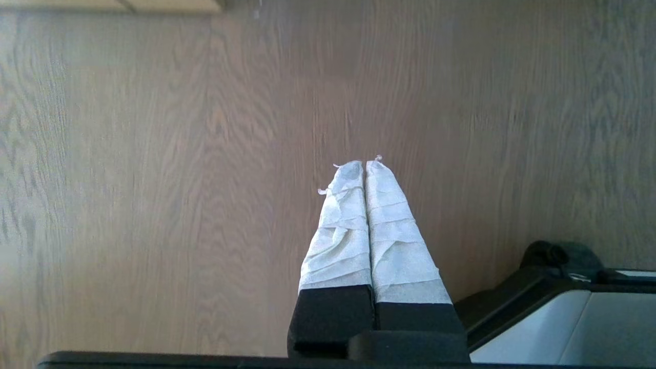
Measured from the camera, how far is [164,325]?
0.622 metres

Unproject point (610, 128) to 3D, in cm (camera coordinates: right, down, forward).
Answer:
(48.1, -10.0, 56.1)

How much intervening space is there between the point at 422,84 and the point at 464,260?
0.318 meters

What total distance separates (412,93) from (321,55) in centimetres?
17.0

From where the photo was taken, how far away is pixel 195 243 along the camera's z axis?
606 mm

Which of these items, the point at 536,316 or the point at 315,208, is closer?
the point at 536,316

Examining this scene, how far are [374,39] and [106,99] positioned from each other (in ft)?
1.596

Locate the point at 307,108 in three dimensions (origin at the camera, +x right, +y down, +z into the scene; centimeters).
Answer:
(-3.6, -13.8, 58.0)

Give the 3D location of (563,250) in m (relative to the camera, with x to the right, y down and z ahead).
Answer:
(0.292, 0.079, 0.409)

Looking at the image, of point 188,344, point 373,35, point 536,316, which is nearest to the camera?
point 536,316

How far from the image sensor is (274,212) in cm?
59.6

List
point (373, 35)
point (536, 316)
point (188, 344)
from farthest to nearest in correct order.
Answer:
point (188, 344) > point (373, 35) > point (536, 316)

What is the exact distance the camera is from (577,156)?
567 mm

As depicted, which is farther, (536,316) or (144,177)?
(144,177)

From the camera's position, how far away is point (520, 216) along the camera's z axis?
1.902ft

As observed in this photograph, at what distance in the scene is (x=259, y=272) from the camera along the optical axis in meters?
0.606

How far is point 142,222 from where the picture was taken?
1.993ft

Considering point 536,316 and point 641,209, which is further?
point 641,209

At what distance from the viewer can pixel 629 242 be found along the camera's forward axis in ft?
1.889

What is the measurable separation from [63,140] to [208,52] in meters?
0.314

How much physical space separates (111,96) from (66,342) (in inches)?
18.87

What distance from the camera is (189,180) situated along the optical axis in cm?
59.7

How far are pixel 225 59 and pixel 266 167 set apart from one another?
0.201 m
